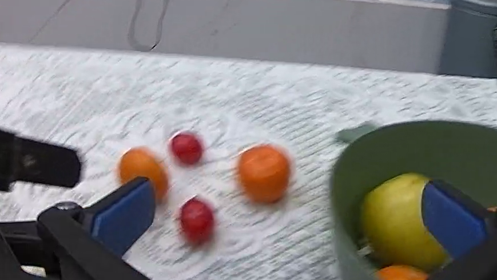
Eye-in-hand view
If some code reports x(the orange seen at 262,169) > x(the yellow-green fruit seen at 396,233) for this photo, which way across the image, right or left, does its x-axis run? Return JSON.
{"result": "left"}
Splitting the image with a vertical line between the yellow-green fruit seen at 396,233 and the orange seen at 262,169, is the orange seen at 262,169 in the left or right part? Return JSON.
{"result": "left"}
